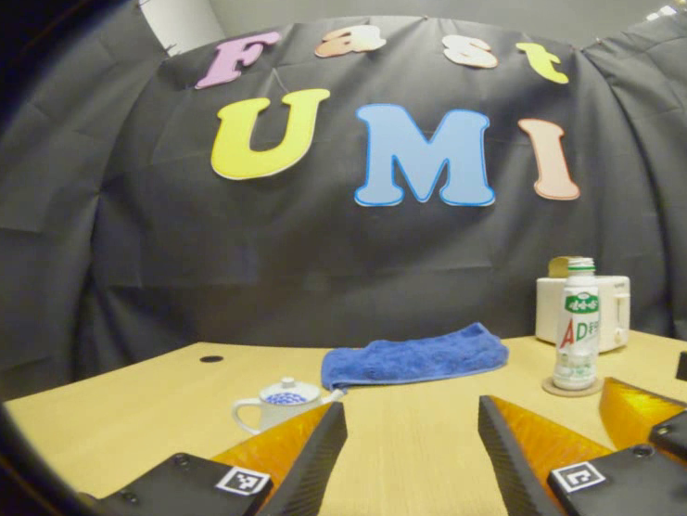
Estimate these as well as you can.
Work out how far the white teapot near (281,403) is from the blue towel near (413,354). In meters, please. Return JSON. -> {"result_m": 0.33}
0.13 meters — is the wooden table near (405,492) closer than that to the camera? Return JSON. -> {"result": false}
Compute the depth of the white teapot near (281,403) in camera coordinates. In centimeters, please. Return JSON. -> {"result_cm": 26}
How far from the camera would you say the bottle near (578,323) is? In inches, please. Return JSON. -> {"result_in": 12}
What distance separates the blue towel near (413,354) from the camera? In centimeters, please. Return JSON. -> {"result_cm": 52}
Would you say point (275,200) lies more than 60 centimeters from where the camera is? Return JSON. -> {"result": true}
